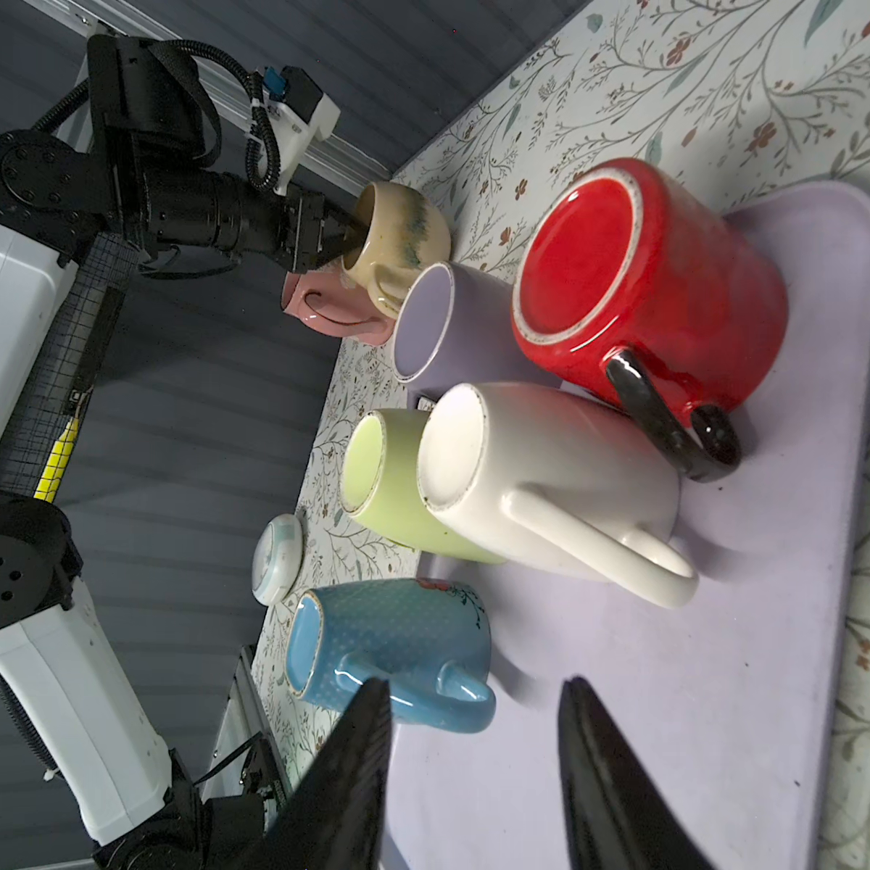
quick depth q: does the beige mug at 410,237 need to go farther from the cam or closer to the cam to get to the tray at 715,678?
Closer.
To bring the beige mug at 410,237 to the handle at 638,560, is the motion to the right or to the left in the image?
Right.
The cream mug at 546,478 stays put; to reach it, must the beige mug at 410,237 move farther from the camera or closer to it?
Closer.
When the tray at 715,678 is moved to the beige mug at 410,237, does it go right or left in the photo?
Left.
Judging by depth from the camera, is the beige mug at 410,237 closer or farther than the handle?
Farther.
